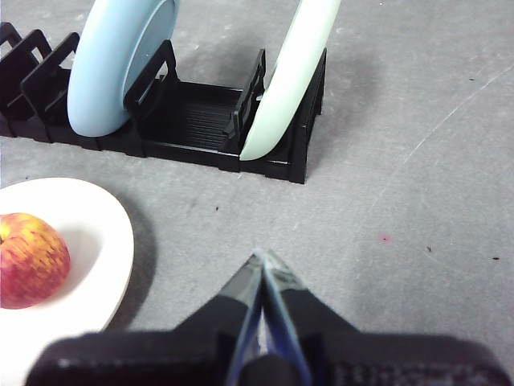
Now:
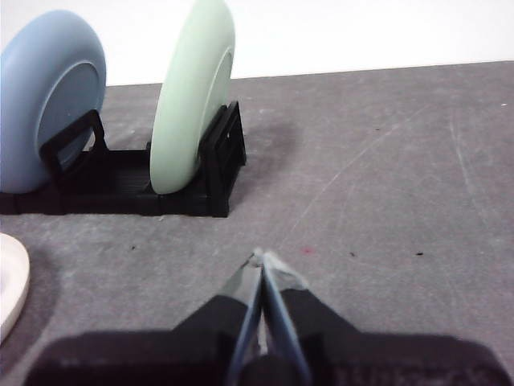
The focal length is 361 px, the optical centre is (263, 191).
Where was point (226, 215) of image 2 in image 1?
[303, 182]
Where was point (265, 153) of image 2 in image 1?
[342, 100]
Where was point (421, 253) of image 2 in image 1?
[497, 258]
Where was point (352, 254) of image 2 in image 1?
[428, 249]
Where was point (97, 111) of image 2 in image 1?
[170, 40]
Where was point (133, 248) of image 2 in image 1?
[217, 209]
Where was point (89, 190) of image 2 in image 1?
[165, 132]
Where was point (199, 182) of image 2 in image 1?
[281, 148]
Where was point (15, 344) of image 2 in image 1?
[129, 299]
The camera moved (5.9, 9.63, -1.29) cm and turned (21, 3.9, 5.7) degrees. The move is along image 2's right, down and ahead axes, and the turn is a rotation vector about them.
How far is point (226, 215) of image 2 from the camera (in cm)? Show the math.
Match in image 1: (303, 182)
Lens distortion: small
Without the rotation = (303, 182) rotated by (-21, -3.9, -5.7) degrees = (285, 316)
Parallax in y = 316 − 215 = 101 px
Pixels from centre = 316 − 191 = 125 px
Depth = (focal length × move down − pixels from centre × move ahead) / parallax = (361 × 9.63 − 125 × (-1.29)) / 101 = (3476.43 − (-161.25)) / 101 = 3637.68 / 101 = 36.0 cm
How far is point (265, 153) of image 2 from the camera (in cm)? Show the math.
Match in image 1: (342, 100)
Lens distortion: small
Without the rotation = (342, 100) rotated by (-21, -3.9, -5.7) degrees = (312, 229)
Parallax in y = 229 − 153 = 76 px
Pixels from centre = 229 − 191 = 38 px
Depth = (focal length × move down − pixels from centre × move ahead) / parallax = (361 × 9.63 − 38 × (-1.29)) / 76 = (3476.43 − (-49.02)) / 76 = 3525.45 / 76 = 46.4 cm
